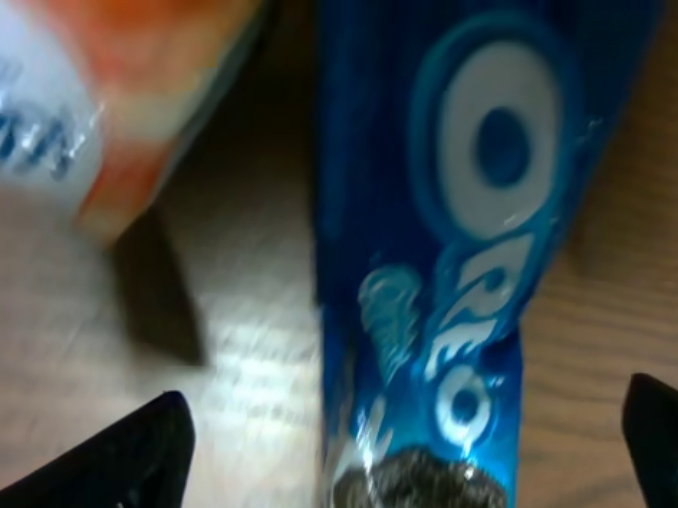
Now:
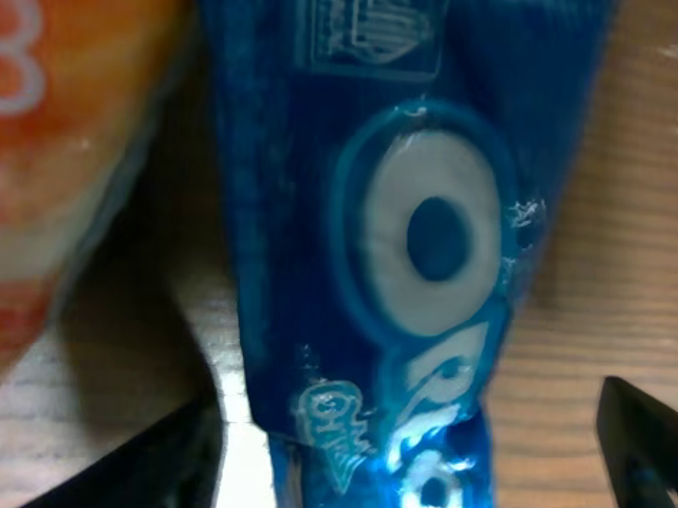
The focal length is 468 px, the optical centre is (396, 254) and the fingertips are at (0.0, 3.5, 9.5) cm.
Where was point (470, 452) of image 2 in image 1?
[501, 371]
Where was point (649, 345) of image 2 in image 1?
out of view
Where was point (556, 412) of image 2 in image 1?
[582, 356]
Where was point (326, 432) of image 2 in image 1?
[380, 319]
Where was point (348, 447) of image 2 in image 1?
[397, 336]
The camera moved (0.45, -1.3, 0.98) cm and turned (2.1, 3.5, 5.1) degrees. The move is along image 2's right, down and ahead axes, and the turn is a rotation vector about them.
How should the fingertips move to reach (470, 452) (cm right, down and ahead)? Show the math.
In image 1: (501, 371)
Lens distortion: small
Corrected for the turn = (501, 371) rotated by (-2.1, -3.5, -5.1) degrees = (483, 379)
Disparity in y = 379 - 452 = -73 px
Pixels from centre = 379 - 254 = 125 px
Depth = (focal length * move down - pixels from centre * move ahead) / disparity = (468 * (-1.3) - 125 * 0.98) / (-73) = (-608.4 - 122.5) / (-73) = -730.9 / (-73) = 10.0 cm
Right of the camera = (x - centre x) * depth / focal length = (470 - 396) * 10.0 / 468 = 1.6 cm
Down from the camera = (y - centre y) * depth / focal length = (452 - 254) * 10.0 / 468 = 4.2 cm
From the fingertips = (right, down, depth) - fingertips = (1.6, 4.2, 10.0) - (0.0, 3.5, 9.5) = (1.6, 0.7, 0.5) cm
If I closed now, would that point be between the fingertips? yes
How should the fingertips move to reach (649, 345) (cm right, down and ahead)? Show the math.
In image 1: out of view, so can't triangulate
Depth by eye: about 12.9 cm
Right of the camera = (x - centre x) * depth / focal length = (649 - 396) * 12.9 / 468 = 7.0 cm
Down from the camera = (y - centre y) * depth / focal length = (345 - 254) * 12.9 / 468 = 2.5 cm
From the fingertips = (right, down, depth) - fingertips = (7.0, 2.5, 12.9) - (0.0, 3.5, 9.5) = (7.0, -1.0, 3.4) cm
If I closed now, would that point be between the fingertips? no
